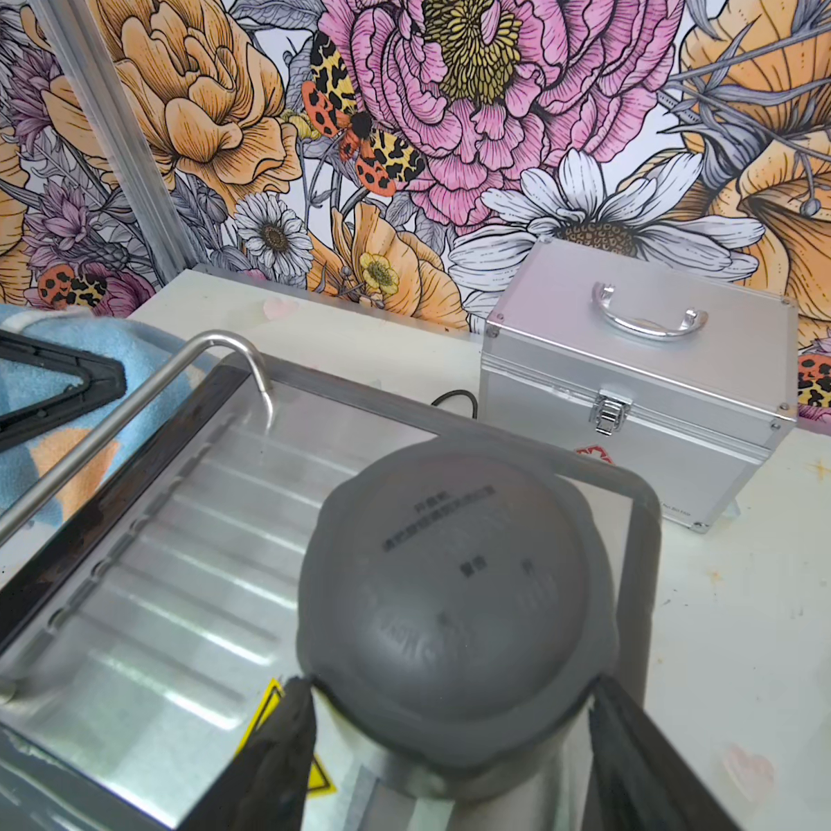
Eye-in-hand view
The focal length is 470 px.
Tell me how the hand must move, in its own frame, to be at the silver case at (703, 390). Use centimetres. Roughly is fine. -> right: 20 centimeters, down: 5 centimeters, forward: 29 centimeters
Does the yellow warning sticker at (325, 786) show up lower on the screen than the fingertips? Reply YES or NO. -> YES
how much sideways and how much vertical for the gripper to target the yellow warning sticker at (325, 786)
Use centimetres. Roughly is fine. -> left: 3 centimeters, down: 4 centimeters
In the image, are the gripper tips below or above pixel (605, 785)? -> above
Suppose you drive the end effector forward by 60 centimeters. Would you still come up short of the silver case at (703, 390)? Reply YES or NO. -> NO
